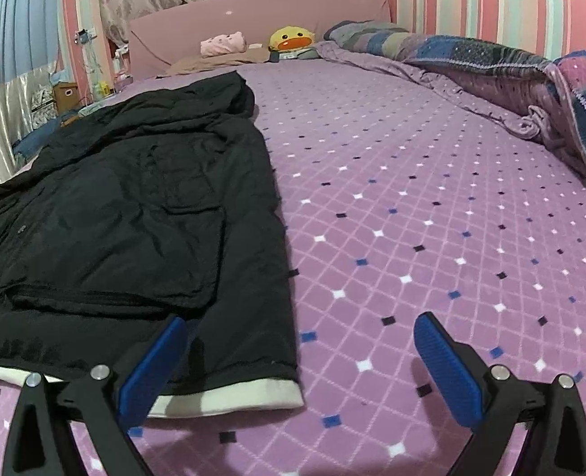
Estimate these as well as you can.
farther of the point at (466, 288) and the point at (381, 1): The point at (381, 1).
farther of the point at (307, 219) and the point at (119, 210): The point at (307, 219).
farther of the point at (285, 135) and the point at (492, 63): The point at (492, 63).
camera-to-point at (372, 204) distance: 26 centimeters.
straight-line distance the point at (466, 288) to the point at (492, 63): 75 centimeters.
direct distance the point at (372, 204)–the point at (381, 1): 242 centimeters.
